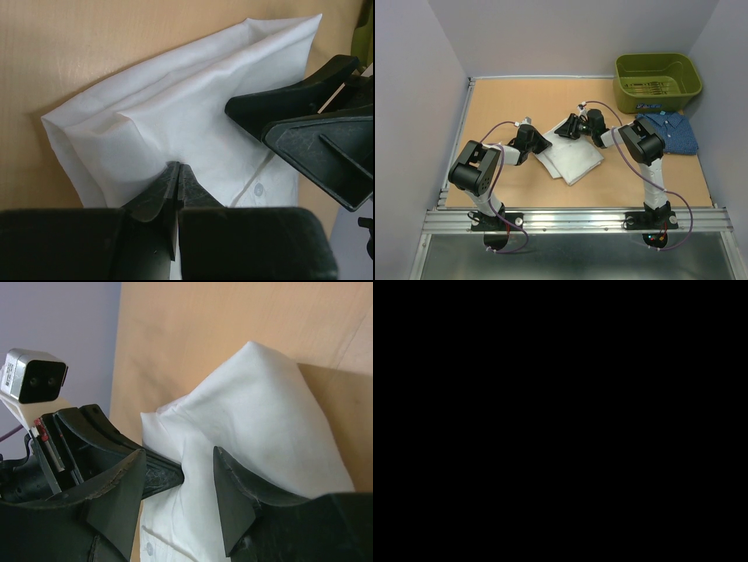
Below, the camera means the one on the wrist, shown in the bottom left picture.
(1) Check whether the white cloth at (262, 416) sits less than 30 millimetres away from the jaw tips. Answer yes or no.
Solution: no
